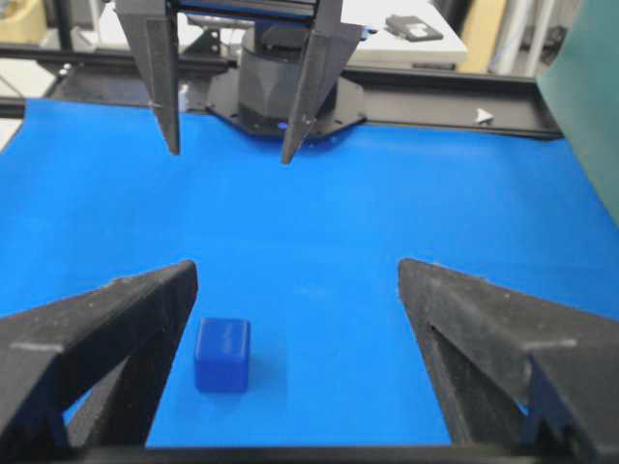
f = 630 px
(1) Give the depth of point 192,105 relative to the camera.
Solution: ~0.772 m
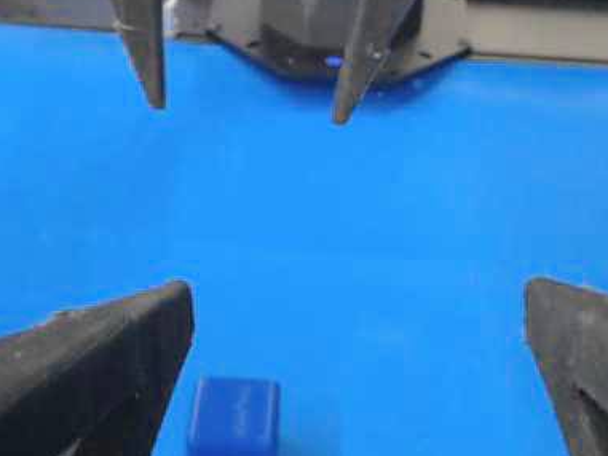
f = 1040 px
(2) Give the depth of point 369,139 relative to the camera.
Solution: ~0.684 m
